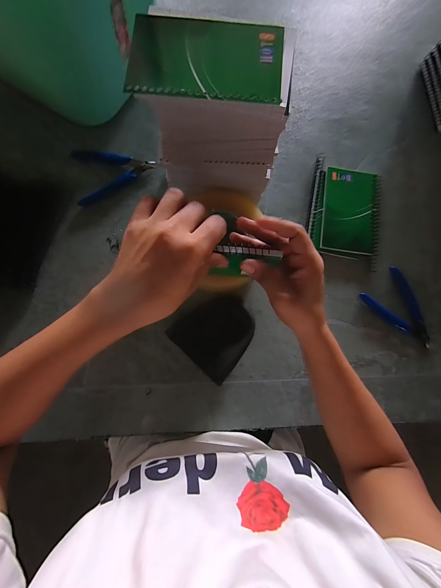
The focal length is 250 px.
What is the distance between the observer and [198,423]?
34.9 centimetres

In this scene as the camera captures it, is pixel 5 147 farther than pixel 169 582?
Yes

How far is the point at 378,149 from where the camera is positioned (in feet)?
1.363

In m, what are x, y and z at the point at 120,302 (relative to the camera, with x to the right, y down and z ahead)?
(-0.077, 0.007, 0.193)

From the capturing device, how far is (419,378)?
0.363 meters

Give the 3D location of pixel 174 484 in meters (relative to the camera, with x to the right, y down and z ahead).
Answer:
(-0.038, 0.158, 0.210)

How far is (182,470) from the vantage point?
0.731ft

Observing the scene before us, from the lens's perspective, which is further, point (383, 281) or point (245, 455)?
point (383, 281)

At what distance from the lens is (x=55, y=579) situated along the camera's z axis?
15.3 centimetres

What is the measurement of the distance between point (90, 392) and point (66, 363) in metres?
0.169

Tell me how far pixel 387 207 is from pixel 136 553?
1.604 ft

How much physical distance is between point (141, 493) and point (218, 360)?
0.524 feet

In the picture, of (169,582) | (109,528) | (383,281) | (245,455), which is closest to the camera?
(169,582)

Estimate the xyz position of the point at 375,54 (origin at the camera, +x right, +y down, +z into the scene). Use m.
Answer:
(0.270, -0.418, 0.440)

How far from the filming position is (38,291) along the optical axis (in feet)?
1.169

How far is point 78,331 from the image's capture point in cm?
19.9

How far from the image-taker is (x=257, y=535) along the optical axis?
0.198 metres

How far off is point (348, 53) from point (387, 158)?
0.206 metres

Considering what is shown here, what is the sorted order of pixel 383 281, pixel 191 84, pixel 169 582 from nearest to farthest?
pixel 169 582, pixel 191 84, pixel 383 281

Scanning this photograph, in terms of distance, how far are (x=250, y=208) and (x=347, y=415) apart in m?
0.279

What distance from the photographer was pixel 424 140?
418 millimetres

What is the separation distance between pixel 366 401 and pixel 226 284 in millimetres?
219

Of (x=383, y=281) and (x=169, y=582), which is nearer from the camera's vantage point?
(x=169, y=582)
